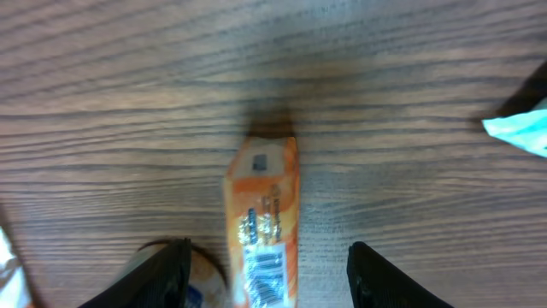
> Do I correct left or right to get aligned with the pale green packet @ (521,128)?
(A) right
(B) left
(A) right
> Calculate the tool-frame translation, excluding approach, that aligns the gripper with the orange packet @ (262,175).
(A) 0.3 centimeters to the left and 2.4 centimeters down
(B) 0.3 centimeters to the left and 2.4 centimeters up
(B) 0.3 centimeters to the left and 2.4 centimeters up
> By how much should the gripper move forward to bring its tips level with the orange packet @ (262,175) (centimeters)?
1.3 centimeters
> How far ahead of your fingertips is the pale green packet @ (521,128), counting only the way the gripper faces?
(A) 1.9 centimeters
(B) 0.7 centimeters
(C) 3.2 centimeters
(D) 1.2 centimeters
(C) 3.2 centimeters
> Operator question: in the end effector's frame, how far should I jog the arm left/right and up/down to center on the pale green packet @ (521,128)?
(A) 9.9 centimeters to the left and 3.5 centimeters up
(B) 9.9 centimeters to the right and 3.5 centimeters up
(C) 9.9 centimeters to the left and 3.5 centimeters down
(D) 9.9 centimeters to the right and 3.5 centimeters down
(B) 9.9 centimeters to the right and 3.5 centimeters up
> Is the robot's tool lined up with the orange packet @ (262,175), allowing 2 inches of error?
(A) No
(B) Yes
(B) Yes
